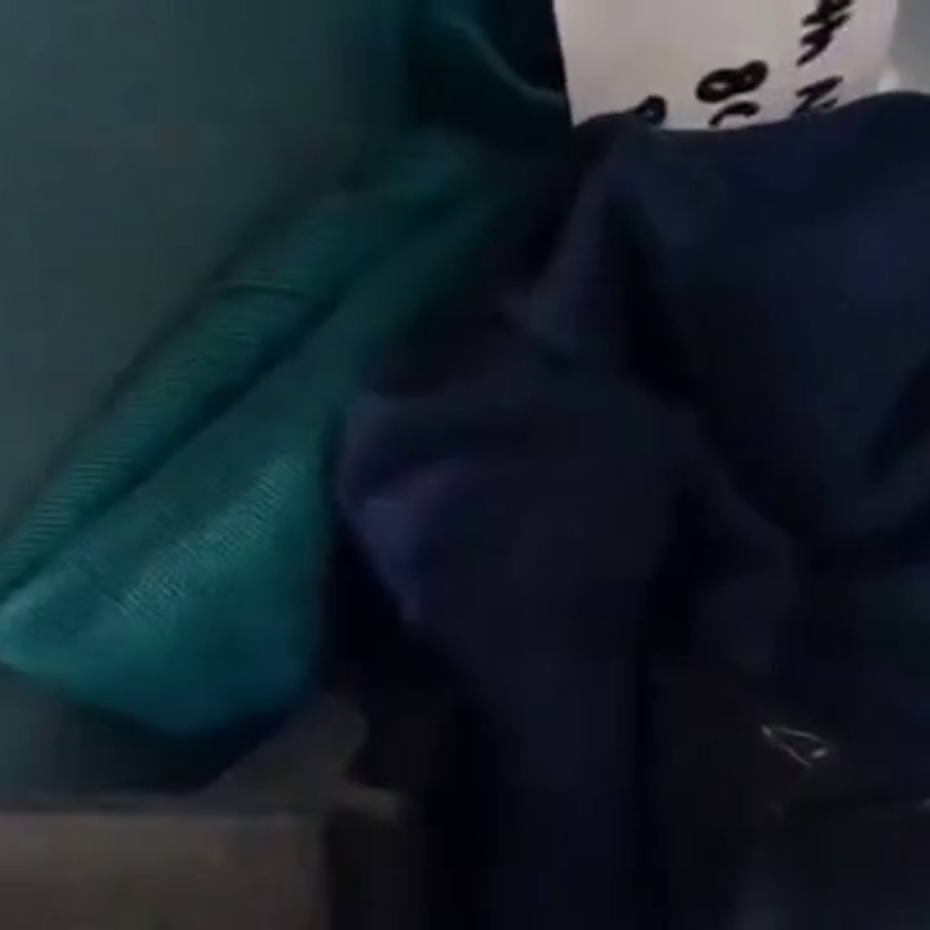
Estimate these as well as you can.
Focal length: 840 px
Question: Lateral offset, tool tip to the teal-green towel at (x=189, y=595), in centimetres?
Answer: Around 3.6 centimetres left.

